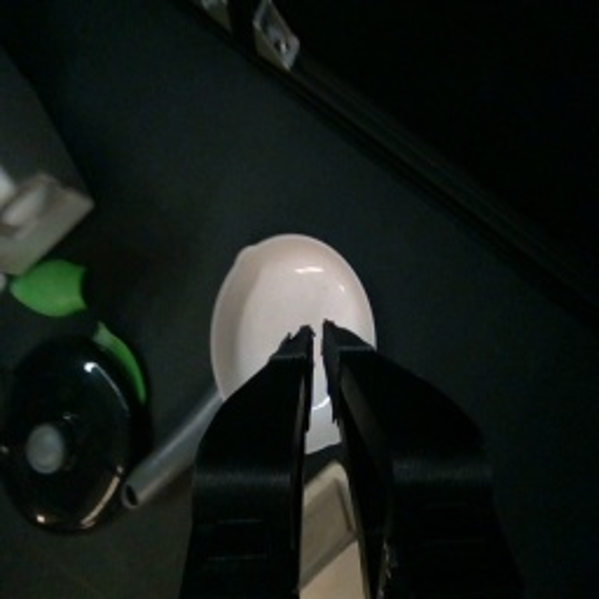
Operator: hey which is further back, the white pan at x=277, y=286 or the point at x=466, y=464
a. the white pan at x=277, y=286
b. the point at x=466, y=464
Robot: a. the white pan at x=277, y=286
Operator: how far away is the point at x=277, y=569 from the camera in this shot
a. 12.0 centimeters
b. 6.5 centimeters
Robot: b. 6.5 centimeters
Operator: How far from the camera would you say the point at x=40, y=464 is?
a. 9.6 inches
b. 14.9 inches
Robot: a. 9.6 inches
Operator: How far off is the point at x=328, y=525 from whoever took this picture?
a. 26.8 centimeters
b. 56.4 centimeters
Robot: a. 26.8 centimeters
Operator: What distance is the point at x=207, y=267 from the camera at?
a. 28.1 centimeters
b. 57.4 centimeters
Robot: a. 28.1 centimeters
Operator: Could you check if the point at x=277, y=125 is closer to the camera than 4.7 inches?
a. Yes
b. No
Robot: b. No
